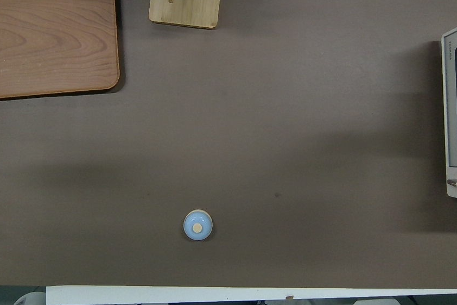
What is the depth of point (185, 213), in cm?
82.9
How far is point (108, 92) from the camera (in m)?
0.852
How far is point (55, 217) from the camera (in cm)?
82.4
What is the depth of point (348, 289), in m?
0.821
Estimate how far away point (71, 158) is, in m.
0.842
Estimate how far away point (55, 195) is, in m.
0.833
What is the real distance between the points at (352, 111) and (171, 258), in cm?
52.8
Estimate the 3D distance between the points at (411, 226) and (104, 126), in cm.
73.3
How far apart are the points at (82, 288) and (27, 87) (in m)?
0.467
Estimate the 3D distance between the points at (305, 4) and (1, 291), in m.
1.657
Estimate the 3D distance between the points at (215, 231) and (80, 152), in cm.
35.6
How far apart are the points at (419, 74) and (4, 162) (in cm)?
97.7
